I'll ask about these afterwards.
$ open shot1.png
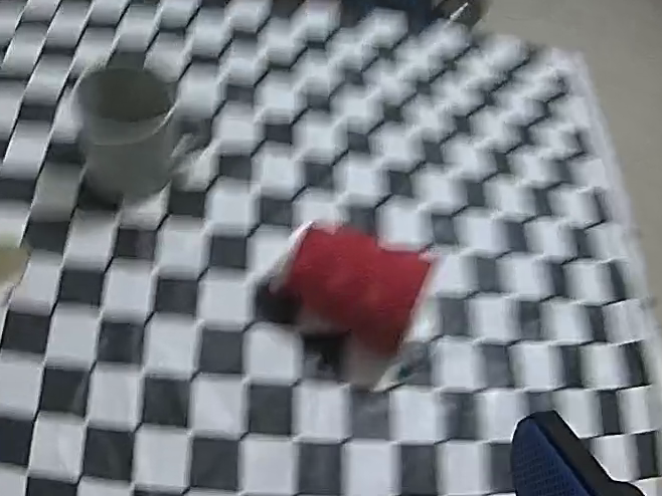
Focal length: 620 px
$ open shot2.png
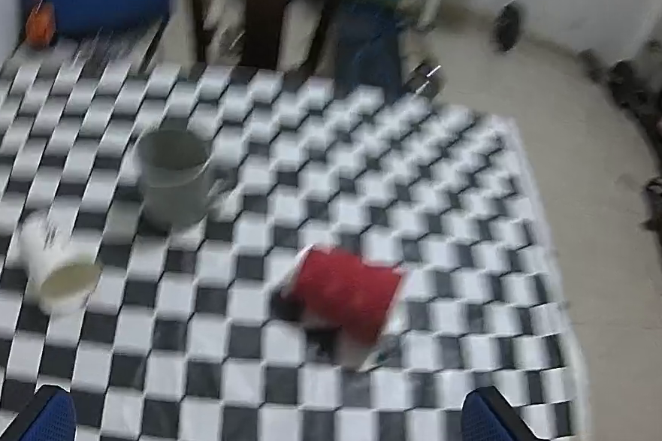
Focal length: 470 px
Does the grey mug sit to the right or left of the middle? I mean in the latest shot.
Left

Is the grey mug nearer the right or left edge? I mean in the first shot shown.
Left

